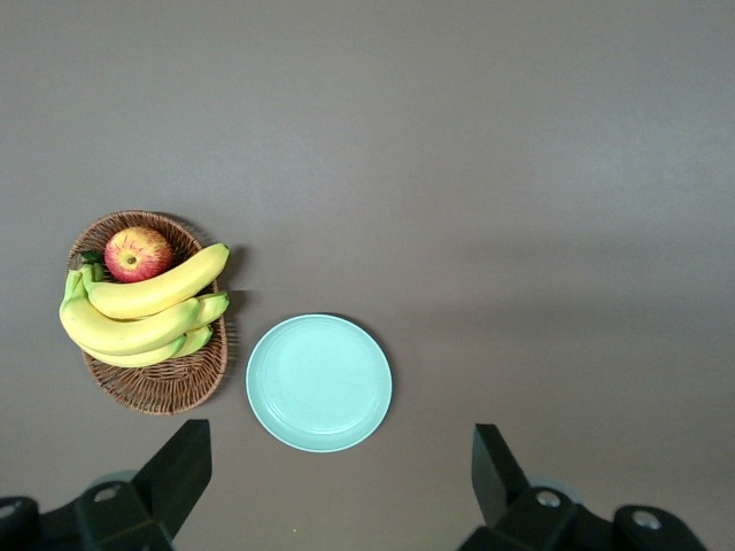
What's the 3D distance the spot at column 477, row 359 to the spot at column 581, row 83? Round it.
38 cm.
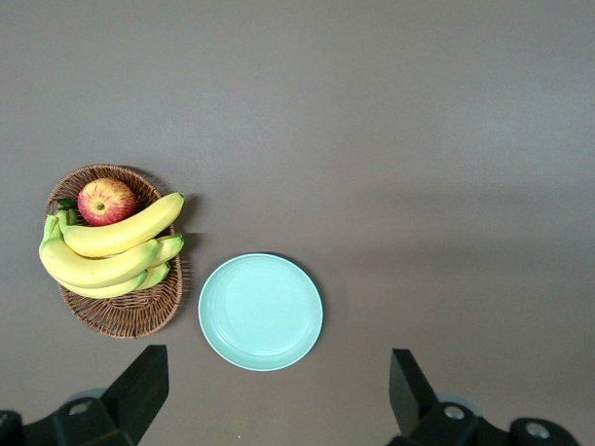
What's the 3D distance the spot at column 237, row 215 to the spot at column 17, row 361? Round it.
48 cm.
